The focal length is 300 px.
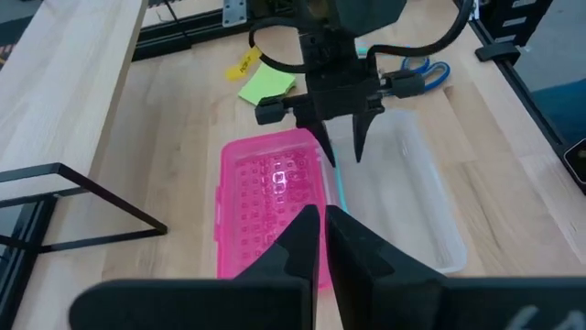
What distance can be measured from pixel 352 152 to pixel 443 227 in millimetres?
149

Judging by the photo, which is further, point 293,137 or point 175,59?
point 175,59

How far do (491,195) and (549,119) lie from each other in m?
0.15

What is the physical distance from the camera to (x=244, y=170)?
0.43 meters

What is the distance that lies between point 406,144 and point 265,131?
0.21 metres

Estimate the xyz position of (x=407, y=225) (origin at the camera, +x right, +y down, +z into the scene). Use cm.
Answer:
(13.5, 6.9, 35.5)

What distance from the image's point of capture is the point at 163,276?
377 millimetres

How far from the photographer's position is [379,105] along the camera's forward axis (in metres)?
0.31

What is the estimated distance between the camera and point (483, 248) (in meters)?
0.33

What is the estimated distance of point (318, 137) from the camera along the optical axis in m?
0.34

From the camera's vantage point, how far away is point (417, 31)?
1.713 feet

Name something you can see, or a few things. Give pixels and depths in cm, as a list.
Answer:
- pink lid (274, 183): 41.2 cm

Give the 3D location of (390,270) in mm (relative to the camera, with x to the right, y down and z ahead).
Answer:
(20, 21, 61)

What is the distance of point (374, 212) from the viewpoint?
0.37 m

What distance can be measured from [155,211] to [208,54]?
0.34 meters

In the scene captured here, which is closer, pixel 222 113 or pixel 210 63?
pixel 222 113

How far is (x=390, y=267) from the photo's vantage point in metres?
0.06

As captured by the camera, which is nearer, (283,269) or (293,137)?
(283,269)
